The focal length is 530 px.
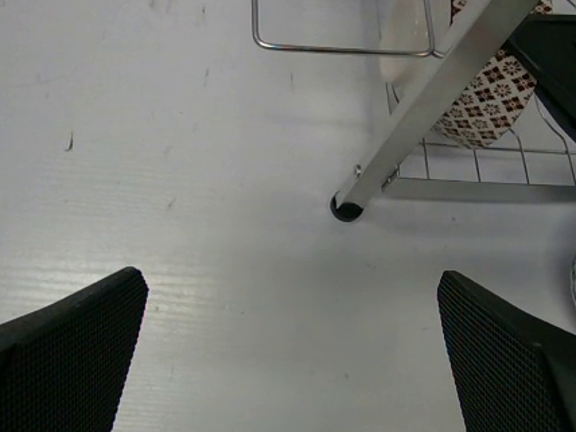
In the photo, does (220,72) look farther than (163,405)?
Yes

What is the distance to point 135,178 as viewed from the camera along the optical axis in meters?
0.362

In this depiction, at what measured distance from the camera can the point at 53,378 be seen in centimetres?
10.0

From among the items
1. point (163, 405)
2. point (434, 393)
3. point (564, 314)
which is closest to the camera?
point (163, 405)

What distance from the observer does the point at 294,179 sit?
1.246ft

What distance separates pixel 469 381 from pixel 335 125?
0.983 feet

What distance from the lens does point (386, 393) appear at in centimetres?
34.3

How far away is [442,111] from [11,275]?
0.272 m

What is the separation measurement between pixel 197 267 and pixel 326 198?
0.103m

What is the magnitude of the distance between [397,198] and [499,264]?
0.297 ft

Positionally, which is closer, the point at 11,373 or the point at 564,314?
the point at 11,373

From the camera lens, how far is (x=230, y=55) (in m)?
0.403

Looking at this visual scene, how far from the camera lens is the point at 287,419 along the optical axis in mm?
330

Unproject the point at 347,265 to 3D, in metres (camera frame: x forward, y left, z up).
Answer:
(0.366, -0.042, -0.035)

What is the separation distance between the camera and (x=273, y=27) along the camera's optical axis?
1.366 ft

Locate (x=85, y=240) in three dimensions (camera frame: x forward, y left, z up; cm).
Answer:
(34.4, 13.0, -1.6)

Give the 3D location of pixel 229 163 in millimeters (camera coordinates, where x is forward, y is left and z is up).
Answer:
(376, 41, 37)

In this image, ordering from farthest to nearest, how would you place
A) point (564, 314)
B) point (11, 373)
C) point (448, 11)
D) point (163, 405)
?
1. point (564, 314)
2. point (163, 405)
3. point (448, 11)
4. point (11, 373)

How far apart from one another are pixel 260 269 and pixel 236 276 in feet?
0.055

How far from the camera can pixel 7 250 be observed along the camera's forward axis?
1.098ft

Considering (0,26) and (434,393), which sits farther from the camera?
(0,26)

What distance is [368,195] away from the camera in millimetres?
345

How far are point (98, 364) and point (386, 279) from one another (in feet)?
0.891
